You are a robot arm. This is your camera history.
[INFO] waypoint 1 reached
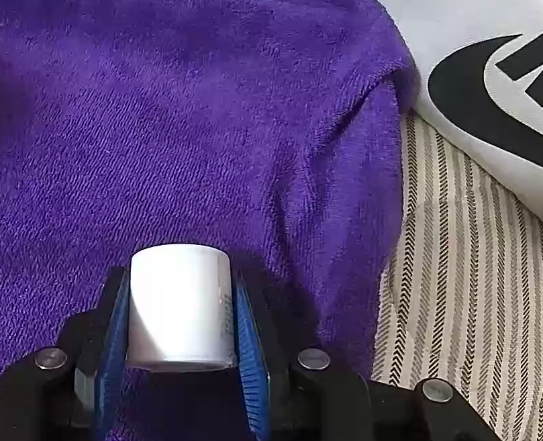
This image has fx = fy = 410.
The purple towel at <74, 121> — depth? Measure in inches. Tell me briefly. It's about 5.8 inches away.
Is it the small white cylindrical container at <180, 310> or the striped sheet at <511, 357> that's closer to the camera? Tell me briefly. Closer: the small white cylindrical container
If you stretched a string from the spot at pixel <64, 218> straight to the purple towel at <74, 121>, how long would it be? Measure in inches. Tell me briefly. They're about 1.7 inches apart.
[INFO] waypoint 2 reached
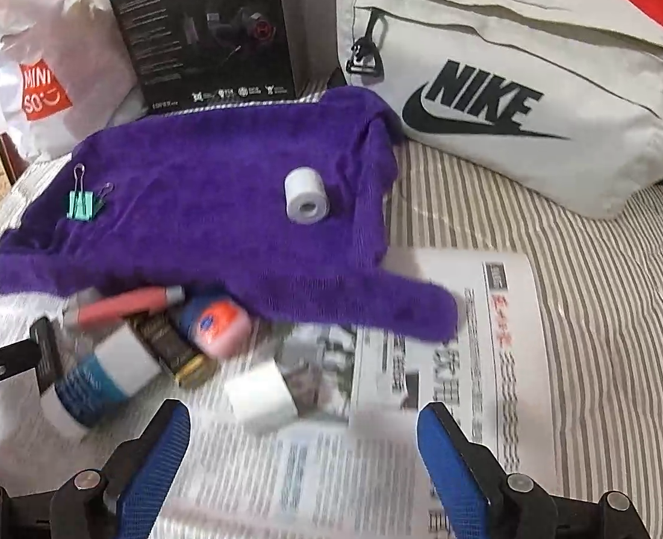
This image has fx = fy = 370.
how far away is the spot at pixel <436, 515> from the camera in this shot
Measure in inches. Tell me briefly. Around 5.6 inches.
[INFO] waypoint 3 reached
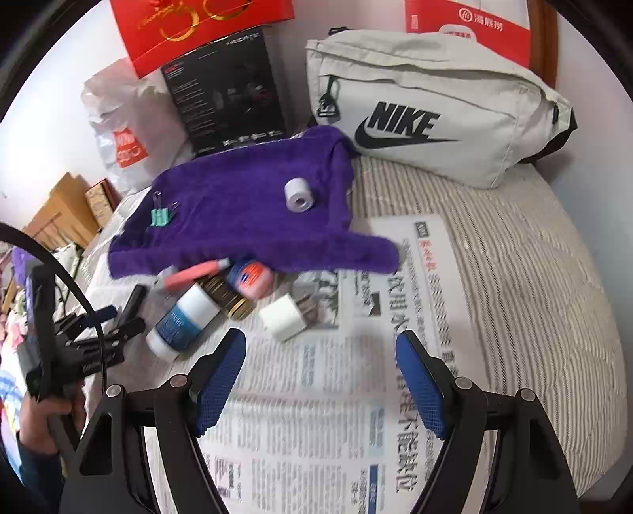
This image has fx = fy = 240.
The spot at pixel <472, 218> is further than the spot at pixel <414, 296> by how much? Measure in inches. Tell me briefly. The gap is 1.7 inches.
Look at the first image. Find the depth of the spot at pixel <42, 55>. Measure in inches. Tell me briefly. It's roughly 6.2 inches from the lens.
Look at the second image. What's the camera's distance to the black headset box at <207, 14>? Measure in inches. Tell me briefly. Roughly 13.1 inches.
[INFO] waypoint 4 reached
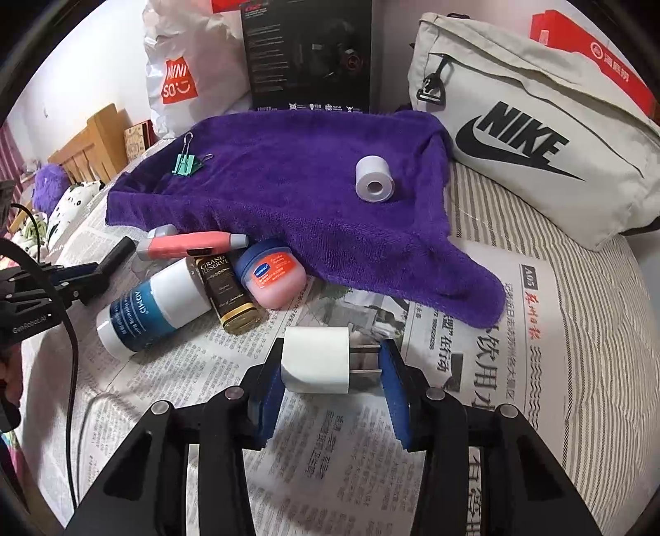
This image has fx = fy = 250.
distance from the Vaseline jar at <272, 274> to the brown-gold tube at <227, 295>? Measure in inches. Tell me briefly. Roughly 1.3 inches.
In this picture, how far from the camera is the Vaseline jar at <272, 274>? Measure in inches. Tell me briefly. It's about 5.4 inches away.
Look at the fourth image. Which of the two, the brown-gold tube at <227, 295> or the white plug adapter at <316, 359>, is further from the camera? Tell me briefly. The brown-gold tube.
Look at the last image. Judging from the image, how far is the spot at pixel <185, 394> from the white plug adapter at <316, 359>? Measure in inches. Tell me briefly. They're about 3.2 inches apart.
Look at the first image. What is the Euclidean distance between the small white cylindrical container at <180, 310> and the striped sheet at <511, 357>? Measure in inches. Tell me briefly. roughly 5.3 inches
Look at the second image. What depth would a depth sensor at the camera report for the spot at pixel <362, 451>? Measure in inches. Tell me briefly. It's 6.6 inches away.
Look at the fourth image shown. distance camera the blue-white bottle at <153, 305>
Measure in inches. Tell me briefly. Maybe 4.5 inches.
